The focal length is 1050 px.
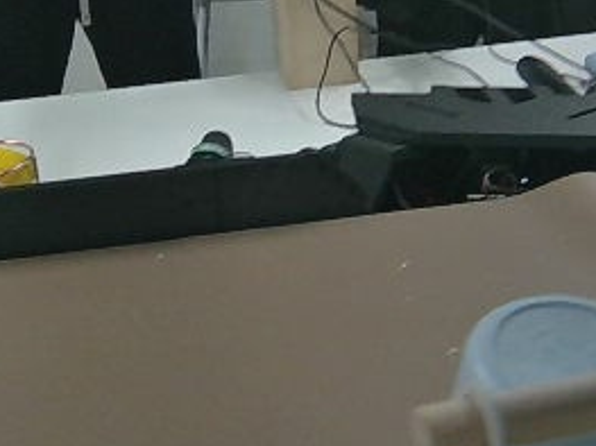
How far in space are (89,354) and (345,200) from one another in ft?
0.764

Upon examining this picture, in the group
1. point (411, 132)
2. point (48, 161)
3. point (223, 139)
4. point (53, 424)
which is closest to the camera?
point (53, 424)

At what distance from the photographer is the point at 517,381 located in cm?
29.4

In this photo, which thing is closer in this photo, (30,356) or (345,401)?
(345,401)

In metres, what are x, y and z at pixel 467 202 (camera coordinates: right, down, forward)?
(0.129, -0.016, 0.823)

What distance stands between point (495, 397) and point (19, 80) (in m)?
1.616

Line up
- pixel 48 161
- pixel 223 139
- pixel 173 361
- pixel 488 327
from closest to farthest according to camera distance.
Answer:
pixel 488 327 → pixel 173 361 → pixel 223 139 → pixel 48 161

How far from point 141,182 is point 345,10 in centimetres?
64.0

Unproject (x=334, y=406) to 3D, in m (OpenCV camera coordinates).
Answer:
(0.018, 0.093, 0.553)

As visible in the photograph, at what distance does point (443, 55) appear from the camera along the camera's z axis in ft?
4.617

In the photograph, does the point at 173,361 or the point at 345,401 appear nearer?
the point at 345,401

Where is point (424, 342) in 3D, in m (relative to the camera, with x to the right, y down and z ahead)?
(0.070, 0.066, 0.605)

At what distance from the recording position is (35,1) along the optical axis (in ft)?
5.583

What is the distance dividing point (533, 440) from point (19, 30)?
5.234 feet

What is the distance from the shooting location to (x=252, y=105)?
4.204ft

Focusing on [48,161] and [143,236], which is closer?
[143,236]

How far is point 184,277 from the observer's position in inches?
26.90

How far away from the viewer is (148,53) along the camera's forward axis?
180.1 cm

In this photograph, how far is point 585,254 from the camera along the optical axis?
2.260 feet

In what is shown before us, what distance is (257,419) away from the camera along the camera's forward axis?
54.5cm

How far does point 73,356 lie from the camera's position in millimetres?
606

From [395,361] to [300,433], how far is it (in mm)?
80

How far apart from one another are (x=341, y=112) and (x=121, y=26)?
26.18 inches
